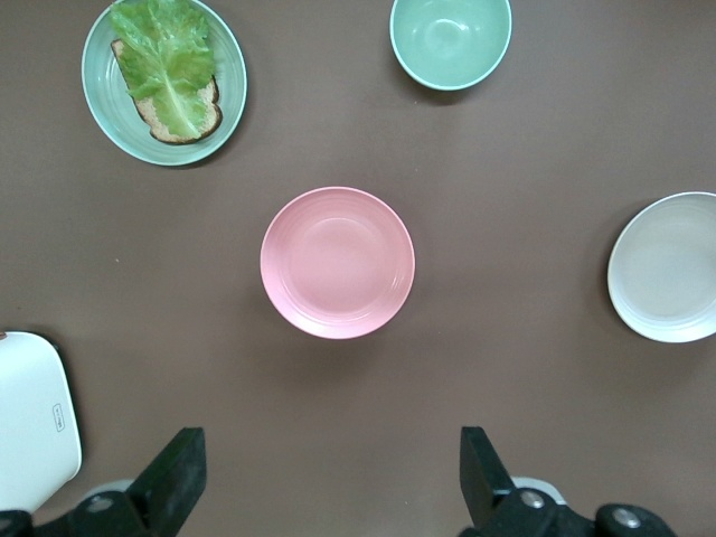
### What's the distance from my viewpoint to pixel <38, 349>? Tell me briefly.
I'd say 575 mm.

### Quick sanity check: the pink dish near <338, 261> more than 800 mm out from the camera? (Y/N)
N

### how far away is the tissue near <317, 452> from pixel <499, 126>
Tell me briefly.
I can't tell, because I don't see any tissue.

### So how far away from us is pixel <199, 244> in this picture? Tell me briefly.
580 mm or so.

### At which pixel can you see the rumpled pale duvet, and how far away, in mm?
I can't answer that: there isn't a rumpled pale duvet in the photo.

